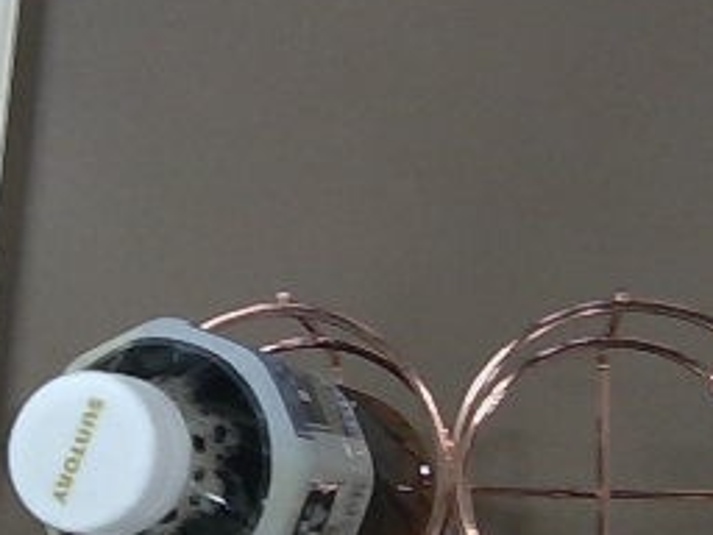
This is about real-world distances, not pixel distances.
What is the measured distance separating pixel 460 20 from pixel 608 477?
0.604 feet

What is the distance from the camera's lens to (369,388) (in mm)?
484

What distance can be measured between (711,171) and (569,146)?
0.05m

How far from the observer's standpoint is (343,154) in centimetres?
50.4

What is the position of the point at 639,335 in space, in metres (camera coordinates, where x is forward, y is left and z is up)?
(0.485, -0.103, -0.025)

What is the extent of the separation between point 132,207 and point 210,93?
0.06 m

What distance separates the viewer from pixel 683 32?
0.51 meters

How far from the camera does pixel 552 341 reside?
0.48 metres

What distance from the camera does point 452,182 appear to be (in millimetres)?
500

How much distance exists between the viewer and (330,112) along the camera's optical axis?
508mm

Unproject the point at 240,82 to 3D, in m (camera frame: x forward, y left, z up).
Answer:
(0.512, 0.046, 0.073)

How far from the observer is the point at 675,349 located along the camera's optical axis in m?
0.48

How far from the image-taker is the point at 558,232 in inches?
19.49

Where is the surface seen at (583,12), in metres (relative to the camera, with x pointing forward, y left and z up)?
(0.514, -0.087, 0.098)

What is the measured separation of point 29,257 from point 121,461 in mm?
239

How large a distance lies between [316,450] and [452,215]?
19.4 cm

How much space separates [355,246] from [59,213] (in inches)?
4.57

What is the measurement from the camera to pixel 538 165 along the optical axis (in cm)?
50.1
